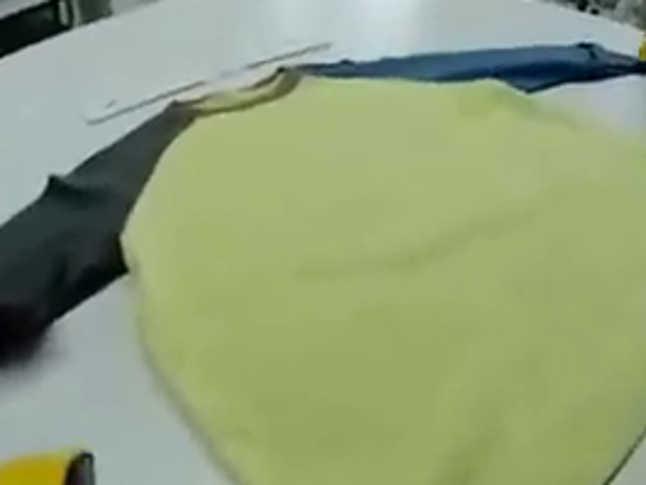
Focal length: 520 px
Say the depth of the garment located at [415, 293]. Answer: 24.5 centimeters.
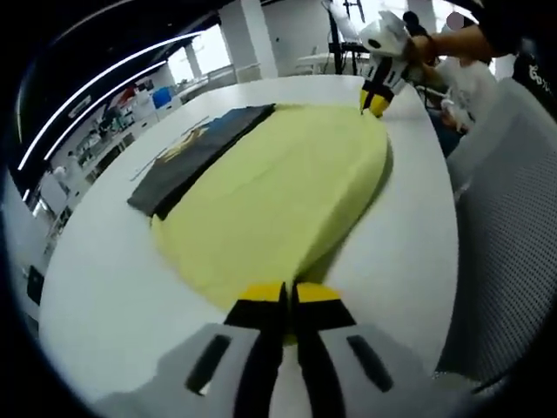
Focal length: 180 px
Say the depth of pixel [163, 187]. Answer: 24.7 centimeters.
